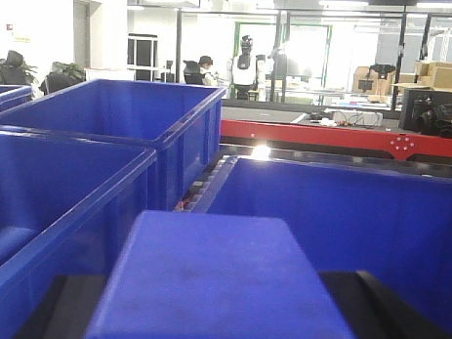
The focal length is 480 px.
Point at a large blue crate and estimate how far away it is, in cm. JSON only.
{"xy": [216, 327], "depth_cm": 7.3}
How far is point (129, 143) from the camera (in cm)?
73.7
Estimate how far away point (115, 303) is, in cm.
7.8
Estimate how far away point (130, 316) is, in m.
0.075
